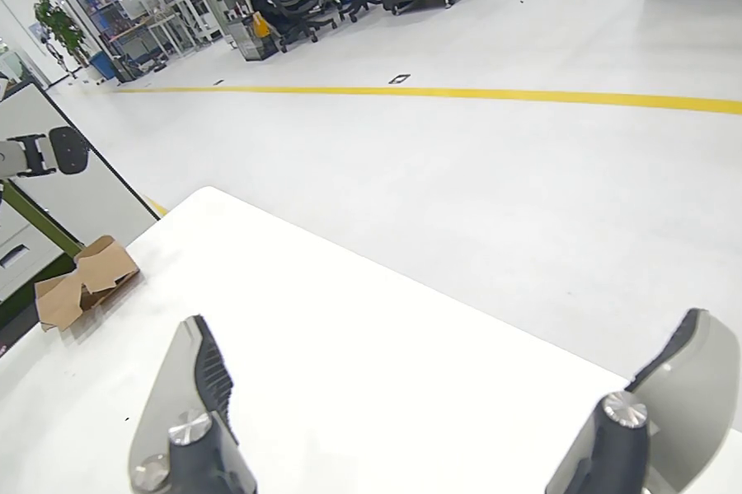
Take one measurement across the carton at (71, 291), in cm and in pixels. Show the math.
Actual span ~ 15.5 cm
Edge pixels: (39, 316), (125, 251)
Span in pixels = sqrt((125 - 39)**2 + (316 - 251)**2) = 108 px
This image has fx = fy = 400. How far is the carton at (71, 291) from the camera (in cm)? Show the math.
Distance from the camera = focal length * actual span / span in pixels = 400 * 15.5 / 108 = 57.4 cm
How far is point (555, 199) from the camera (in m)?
1.364
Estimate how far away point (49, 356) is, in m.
0.540
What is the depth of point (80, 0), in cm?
337.7
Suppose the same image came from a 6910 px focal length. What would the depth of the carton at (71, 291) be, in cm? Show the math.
Distance from the camera = focal length * actual span / span in pixels = 6910 * 15.5 / 108 = 991.7 cm
